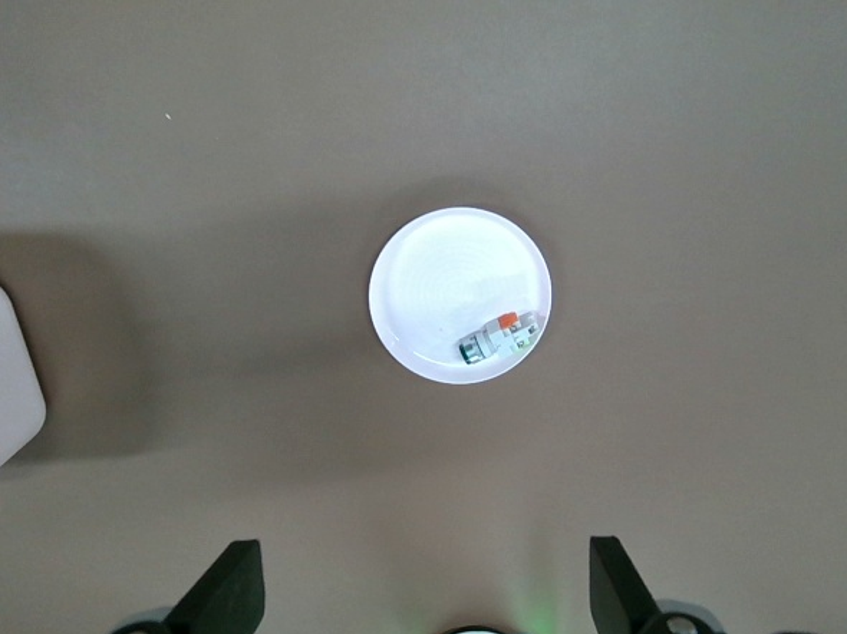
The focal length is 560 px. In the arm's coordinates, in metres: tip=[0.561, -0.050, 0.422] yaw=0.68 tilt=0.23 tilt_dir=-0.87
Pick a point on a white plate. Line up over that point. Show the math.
White plate: pixel (457, 268)
Going straight down, the gripper lands at: (444, 263)
Error right in the picture ≈ 0.013 m
Error up in the picture ≈ -0.006 m
Picture right, in the arm's axes = (cos(yaw), sin(yaw)) = (cos(0.68), sin(0.68)) = (0.778, 0.629)
Picture up, in the arm's axes = (-sin(yaw), cos(yaw)) = (-0.629, 0.778)
Move = error right × picture right + error up × picture up = 0.013 × (0.778, 0.629) + (-0.006) × (-0.629, 0.778) = (0.014, 0.004) m
Goal = tip + move = (0.561, -0.050) + (0.014, 0.004) = (0.575, -0.046) m
Length of the move = √(0.014² + 0.004²) = 0.015 m
Lined up to begin with (within 0.02 m)? 0.015 < 0.02, so yes
